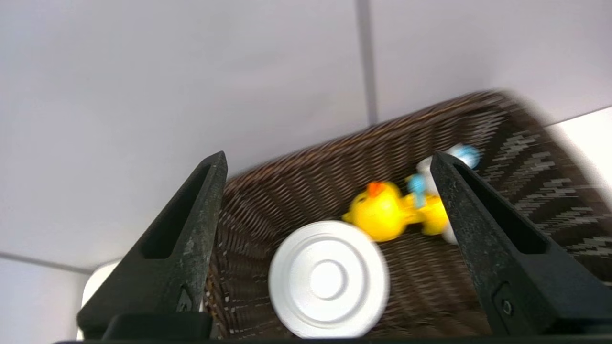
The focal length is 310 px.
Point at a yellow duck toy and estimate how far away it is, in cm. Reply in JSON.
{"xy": [383, 211], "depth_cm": 28.8}
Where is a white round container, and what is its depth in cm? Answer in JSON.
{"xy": [328, 282], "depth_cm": 28.7}
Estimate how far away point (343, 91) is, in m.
0.237
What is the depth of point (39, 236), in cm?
30.8
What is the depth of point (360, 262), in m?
0.285
